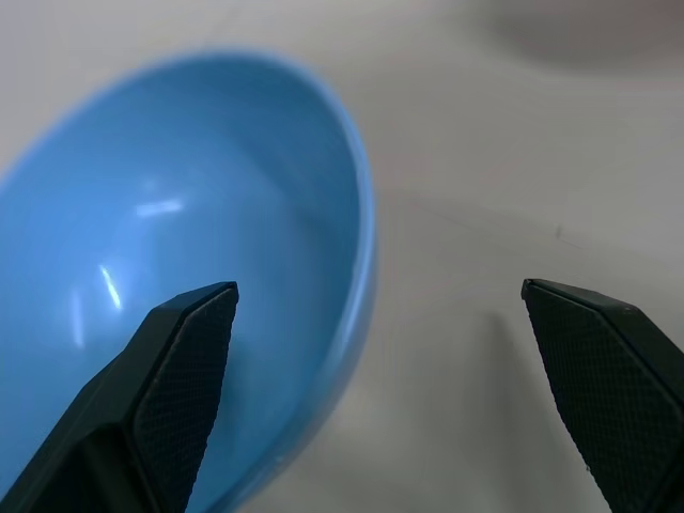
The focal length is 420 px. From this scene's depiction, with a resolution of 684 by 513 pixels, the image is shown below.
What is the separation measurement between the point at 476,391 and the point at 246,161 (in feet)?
0.348

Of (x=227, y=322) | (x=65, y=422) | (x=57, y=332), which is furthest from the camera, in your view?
(x=57, y=332)

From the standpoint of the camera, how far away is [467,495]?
9.8 cm

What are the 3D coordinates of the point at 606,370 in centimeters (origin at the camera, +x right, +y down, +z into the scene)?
(4.6, 1.9, 7.2)

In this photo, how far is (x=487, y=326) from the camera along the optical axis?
0.381 feet

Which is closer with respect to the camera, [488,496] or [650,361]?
[650,361]

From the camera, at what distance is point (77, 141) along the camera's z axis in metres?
0.153

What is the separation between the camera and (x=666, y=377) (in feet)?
0.201

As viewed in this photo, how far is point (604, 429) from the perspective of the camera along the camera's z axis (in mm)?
73

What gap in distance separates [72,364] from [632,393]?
6.47 inches

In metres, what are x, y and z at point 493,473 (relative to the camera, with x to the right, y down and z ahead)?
(0.035, 0.051, 0.098)

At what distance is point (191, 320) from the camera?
7.6 cm

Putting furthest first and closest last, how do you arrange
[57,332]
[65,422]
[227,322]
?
[57,332], [227,322], [65,422]

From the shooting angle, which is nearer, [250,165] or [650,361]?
[650,361]

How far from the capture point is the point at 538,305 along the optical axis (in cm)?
9.9

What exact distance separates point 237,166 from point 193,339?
9.2cm

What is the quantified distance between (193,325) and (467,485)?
74 millimetres

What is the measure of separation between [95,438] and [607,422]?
0.264 feet

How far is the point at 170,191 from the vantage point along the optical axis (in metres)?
0.163

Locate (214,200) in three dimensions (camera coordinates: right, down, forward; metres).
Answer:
(-0.048, -0.022, 0.157)

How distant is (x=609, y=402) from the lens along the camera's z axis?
7.1 cm

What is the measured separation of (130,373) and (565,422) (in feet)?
0.270
